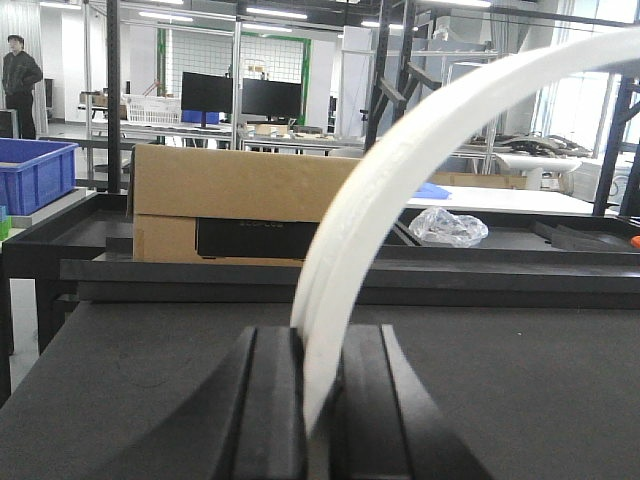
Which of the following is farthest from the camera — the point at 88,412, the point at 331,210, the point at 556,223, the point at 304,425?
the point at 556,223

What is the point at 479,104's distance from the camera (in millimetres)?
85

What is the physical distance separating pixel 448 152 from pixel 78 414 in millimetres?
651

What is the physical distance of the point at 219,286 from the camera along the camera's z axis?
92.3 cm

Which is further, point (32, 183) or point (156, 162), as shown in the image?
point (32, 183)

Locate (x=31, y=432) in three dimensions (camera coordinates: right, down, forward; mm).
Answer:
(-316, 246, 569)

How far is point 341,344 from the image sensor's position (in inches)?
3.69

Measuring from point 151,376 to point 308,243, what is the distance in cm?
38.0

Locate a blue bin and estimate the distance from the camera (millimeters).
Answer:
(35,170), 1402 millimeters

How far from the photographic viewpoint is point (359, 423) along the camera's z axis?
0.249 ft

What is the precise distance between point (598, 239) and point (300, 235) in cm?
132.0

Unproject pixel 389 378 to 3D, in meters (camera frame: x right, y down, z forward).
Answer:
(0.014, 0.028, 0.087)

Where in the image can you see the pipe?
[350, 230]

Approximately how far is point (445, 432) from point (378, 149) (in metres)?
0.051

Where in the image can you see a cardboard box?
[231, 184]

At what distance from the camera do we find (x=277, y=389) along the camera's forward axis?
0.272 ft

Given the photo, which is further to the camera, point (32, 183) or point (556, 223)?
point (556, 223)

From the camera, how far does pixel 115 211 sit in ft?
5.310

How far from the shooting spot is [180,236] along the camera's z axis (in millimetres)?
909

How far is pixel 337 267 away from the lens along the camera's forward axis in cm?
9.0
